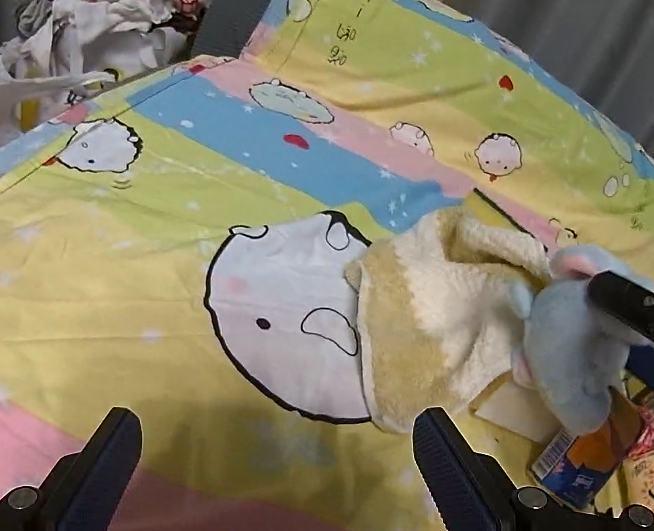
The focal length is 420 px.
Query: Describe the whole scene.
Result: A colorful cloth with yellow, green, blue and pink bands and white cartoon animals is spread out below a gripper. A beige and white towel, a light blue plush toy and some packaging are toward the right. White fabric is piled in the upper left, and a gray surface is visible in the background.
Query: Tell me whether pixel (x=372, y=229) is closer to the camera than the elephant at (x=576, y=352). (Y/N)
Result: N
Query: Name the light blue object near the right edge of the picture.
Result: A plush toy with pink ears
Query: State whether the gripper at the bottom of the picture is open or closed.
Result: The gripper is open, with its two black jaws spread wide apart.
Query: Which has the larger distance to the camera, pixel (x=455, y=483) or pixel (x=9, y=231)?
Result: pixel (x=9, y=231)
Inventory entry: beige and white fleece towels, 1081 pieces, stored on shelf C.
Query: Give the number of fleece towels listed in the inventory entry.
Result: The entry lists 1081 pieces.
